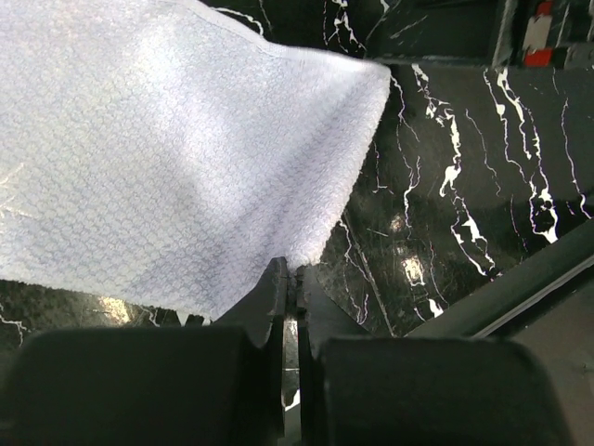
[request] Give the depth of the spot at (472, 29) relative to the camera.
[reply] ~14.4 cm
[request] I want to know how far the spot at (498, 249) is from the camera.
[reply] ~24.1 cm
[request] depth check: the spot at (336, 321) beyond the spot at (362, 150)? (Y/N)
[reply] N
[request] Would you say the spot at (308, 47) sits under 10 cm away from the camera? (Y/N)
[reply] N
